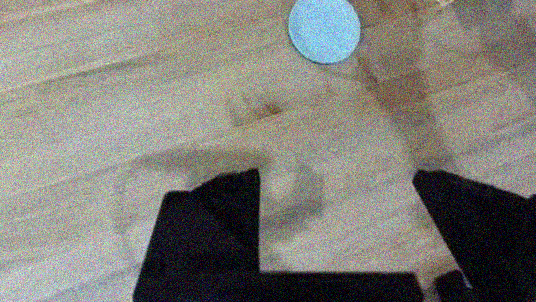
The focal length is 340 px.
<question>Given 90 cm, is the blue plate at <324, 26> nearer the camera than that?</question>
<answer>yes</answer>
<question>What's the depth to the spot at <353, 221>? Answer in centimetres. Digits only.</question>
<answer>52.2</answer>
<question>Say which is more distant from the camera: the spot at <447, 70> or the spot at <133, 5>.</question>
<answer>spot at <447, 70></answer>
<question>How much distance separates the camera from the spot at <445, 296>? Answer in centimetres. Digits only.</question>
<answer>52.7</answer>
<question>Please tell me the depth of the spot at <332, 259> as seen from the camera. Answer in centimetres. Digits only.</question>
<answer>51.2</answer>
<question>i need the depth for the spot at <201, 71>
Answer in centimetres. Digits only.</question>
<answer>49.9</answer>
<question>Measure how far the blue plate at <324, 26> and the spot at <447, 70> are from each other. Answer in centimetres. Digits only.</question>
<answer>22.1</answer>
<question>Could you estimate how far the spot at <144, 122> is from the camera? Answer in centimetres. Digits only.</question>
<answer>47.9</answer>
